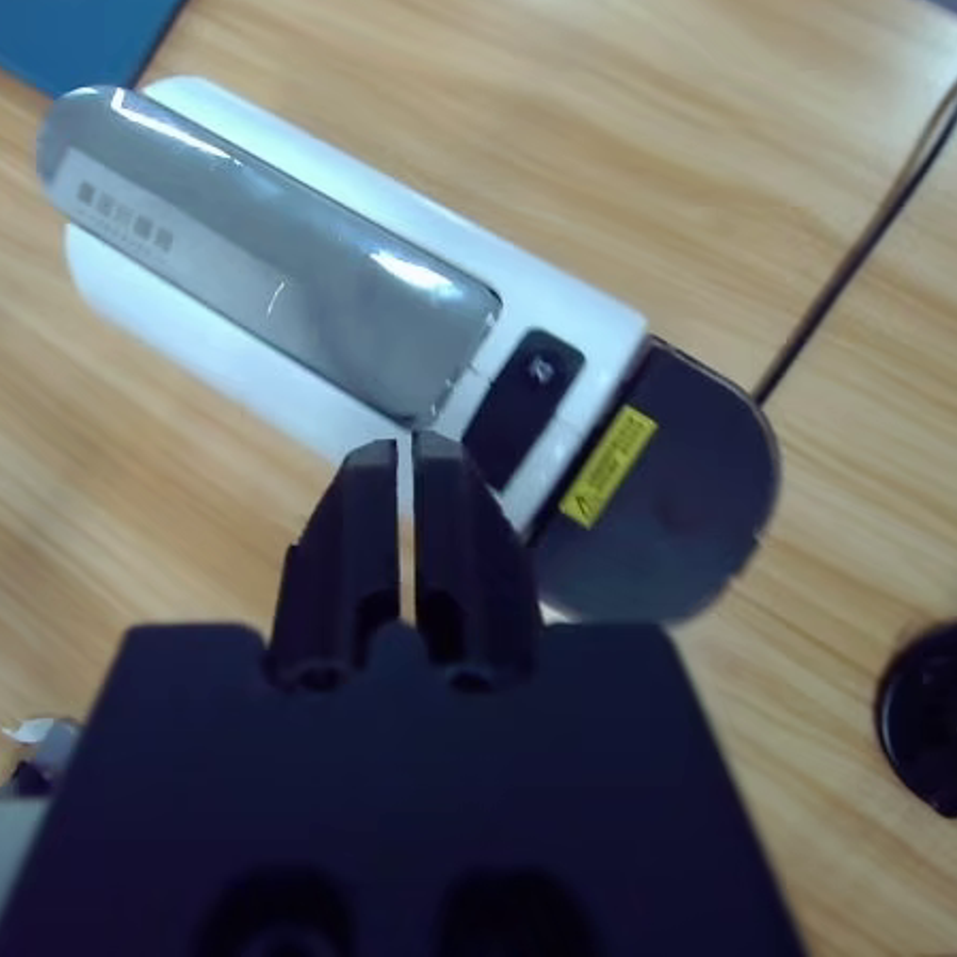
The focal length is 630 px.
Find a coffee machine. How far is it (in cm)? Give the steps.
Position in the image: (293, 297)
Edges: (54, 108), (746, 557)
Span in pixels = √((746 - 54)² + (557 - 108)²) = 825 px
Real span ≈ 28.4 cm
Depth = focal length · real span / span in pixels = 630 · 28.4 / 825 = 21.7 cm
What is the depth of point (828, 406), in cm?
37.5
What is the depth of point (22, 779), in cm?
43.8
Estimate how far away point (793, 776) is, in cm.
37.3
